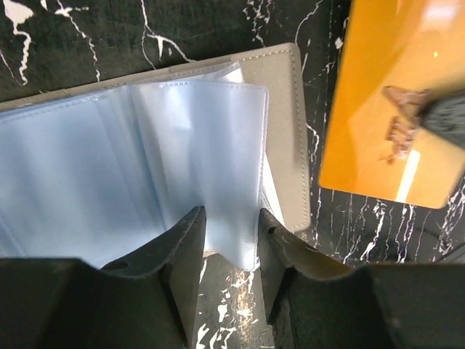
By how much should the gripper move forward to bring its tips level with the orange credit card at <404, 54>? 0.015 m more.
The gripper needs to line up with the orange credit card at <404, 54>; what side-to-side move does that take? Roughly 0.062 m right.
